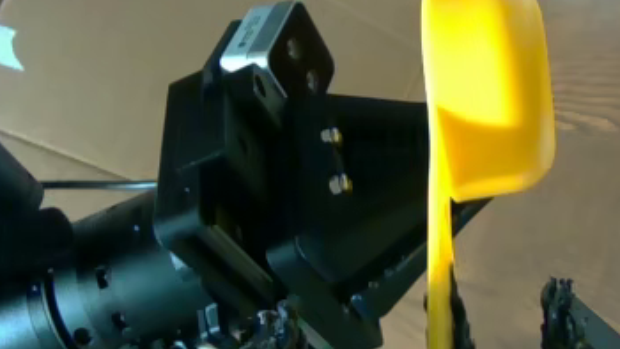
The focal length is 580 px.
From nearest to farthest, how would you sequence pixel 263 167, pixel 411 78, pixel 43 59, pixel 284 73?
pixel 263 167, pixel 284 73, pixel 43 59, pixel 411 78

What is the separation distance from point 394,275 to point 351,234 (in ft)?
0.084

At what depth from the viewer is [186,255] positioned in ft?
0.496

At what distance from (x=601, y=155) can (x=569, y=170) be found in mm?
39

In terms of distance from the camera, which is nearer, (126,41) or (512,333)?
(512,333)

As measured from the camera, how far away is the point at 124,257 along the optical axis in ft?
0.601

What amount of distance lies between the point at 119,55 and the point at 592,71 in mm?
632

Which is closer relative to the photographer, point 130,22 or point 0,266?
point 0,266

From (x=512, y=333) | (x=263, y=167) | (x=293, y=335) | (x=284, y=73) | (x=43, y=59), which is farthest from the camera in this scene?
(x=43, y=59)

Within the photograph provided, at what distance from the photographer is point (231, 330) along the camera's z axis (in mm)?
179

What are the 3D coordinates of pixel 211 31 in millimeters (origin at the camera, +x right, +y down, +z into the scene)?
(-141, -213, 873)

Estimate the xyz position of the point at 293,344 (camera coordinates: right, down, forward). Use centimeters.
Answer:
(-0.2, 2.8, 9.8)

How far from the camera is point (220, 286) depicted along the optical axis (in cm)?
16.2

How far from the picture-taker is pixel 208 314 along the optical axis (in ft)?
0.582

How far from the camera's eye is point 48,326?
7.32 inches

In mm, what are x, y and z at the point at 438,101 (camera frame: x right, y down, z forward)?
(27, -15, 119)

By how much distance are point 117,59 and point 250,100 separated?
0.731 metres

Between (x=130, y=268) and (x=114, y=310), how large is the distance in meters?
0.013

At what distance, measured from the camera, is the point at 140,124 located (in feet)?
2.844

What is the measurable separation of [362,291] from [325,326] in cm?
1.7

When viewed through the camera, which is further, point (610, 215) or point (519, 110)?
point (610, 215)

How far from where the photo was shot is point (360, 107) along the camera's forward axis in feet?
0.615

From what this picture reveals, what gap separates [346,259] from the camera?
160mm
